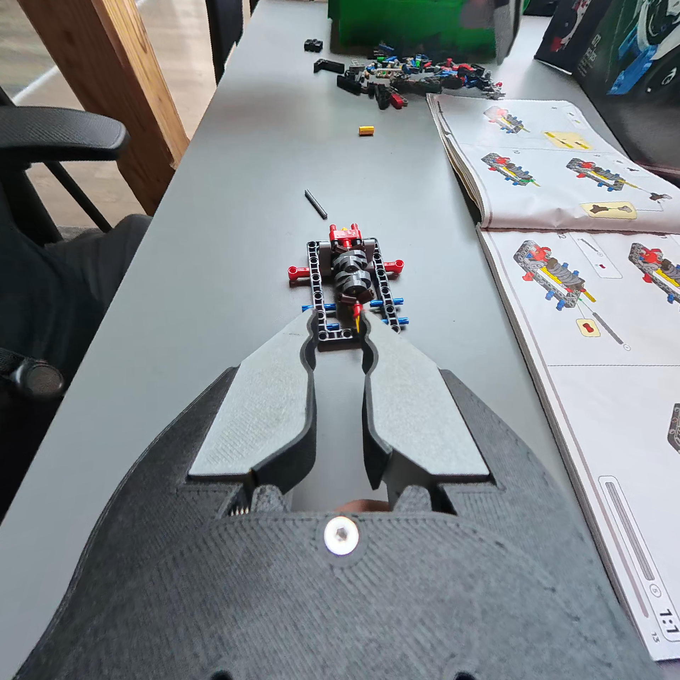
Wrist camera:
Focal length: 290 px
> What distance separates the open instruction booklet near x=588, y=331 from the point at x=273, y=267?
Best guess: 232 millimetres.
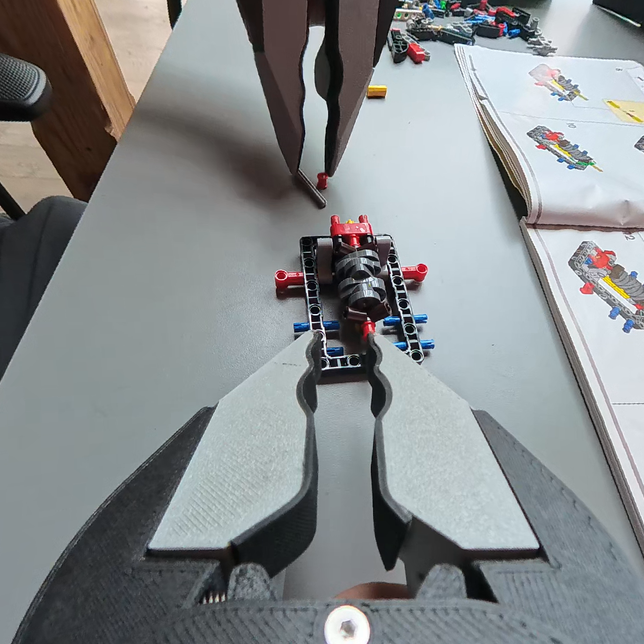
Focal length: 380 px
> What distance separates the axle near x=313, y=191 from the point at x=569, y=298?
Best guess: 173 millimetres.
